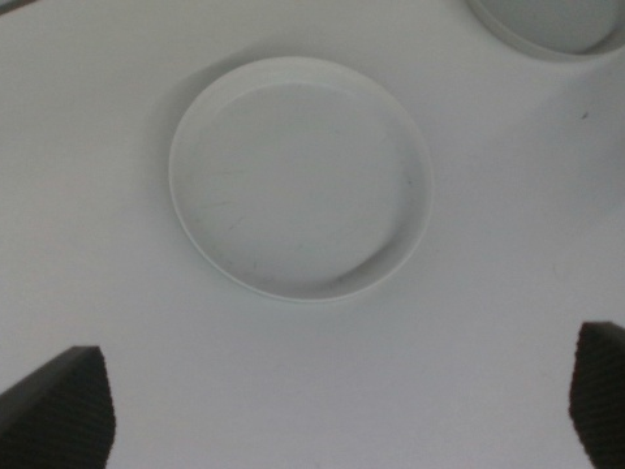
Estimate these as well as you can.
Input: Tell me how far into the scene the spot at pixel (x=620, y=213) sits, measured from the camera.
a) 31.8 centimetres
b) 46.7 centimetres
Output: b) 46.7 centimetres
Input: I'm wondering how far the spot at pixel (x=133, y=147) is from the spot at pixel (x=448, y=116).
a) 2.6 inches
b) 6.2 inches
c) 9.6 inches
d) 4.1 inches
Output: c) 9.6 inches
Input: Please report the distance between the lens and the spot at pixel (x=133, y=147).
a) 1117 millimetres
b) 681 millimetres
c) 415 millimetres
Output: c) 415 millimetres
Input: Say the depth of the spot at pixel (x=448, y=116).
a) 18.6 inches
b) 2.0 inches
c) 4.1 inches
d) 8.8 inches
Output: a) 18.6 inches
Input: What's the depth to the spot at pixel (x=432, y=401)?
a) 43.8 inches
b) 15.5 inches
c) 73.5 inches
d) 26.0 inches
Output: b) 15.5 inches
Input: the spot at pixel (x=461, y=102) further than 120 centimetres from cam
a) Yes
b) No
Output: b) No
